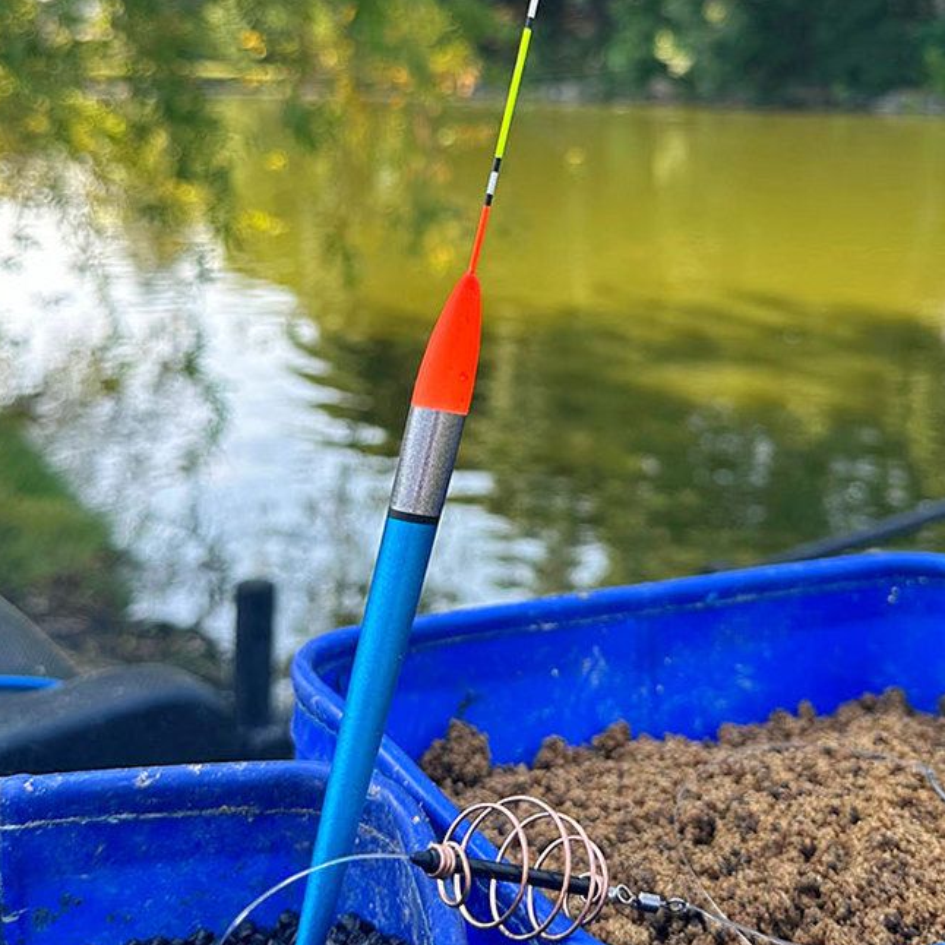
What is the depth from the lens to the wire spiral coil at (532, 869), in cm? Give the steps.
Edge pixels: (434, 869), (609, 869)
True span parallel to the image plane ≈ 3.5 cm
Span in pixels = 609 - 434 = 175 px
Focal length ≈ 1620 px
Depth = focal length × true span / span in pixels = 1620 × 3.5 / 175 = 32.4 cm
